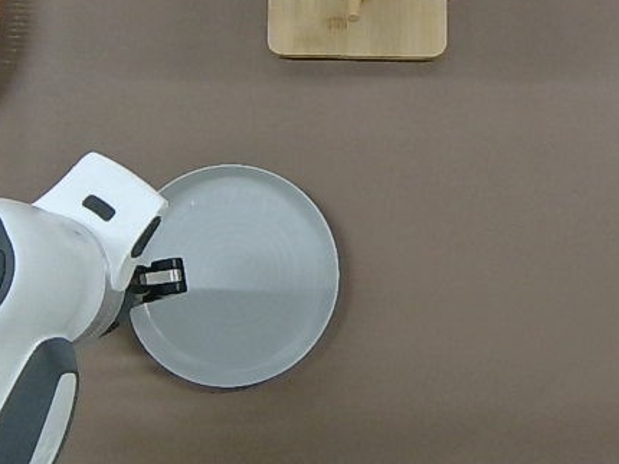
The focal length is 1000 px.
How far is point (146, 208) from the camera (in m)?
0.65
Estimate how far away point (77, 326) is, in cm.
60.7
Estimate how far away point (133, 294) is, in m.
0.71
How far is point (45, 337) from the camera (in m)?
0.55
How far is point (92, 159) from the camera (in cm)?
66.1
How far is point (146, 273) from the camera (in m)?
0.75
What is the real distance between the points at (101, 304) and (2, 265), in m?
0.13
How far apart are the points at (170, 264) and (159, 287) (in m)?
0.02
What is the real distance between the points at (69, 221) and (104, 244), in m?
0.03
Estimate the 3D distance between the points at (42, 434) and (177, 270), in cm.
22.8
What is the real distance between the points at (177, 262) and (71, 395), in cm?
20.0
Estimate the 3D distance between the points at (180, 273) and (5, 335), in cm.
25.5
